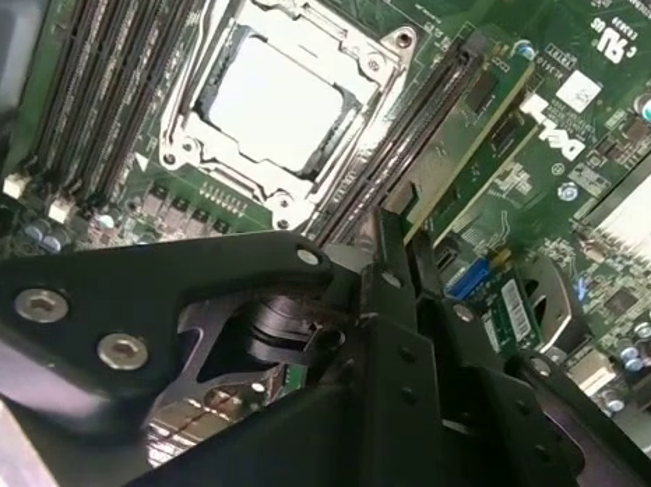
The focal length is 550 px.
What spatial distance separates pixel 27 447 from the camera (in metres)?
0.066

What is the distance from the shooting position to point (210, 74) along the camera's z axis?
21.7 centimetres

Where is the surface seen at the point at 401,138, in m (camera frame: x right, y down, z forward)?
(0.031, -0.042, 0.225)

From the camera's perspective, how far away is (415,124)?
0.728ft

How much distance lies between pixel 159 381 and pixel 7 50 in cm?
20.0

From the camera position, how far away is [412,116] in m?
0.220

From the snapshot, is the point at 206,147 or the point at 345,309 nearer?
the point at 345,309

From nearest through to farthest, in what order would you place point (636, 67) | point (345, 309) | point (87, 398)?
1. point (87, 398)
2. point (345, 309)
3. point (636, 67)

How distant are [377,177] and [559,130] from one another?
0.246 ft

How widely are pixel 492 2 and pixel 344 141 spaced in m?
0.074

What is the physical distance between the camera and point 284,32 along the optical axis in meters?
0.206

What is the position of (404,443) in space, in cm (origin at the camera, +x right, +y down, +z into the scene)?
(1.0, 2.6, 7.1)

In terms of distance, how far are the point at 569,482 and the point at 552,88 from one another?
171 mm

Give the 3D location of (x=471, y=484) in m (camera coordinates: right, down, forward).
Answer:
(0.021, 0.035, 0.078)

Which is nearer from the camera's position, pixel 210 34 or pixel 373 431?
pixel 373 431

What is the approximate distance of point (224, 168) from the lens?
23.7cm

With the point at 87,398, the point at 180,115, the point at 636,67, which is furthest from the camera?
the point at 180,115

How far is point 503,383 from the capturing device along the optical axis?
0.096 metres

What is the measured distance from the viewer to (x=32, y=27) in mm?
219

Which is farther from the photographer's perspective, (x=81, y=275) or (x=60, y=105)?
(x=60, y=105)

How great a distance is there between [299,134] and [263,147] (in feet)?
0.053

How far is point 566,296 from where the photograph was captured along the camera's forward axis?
0.627ft
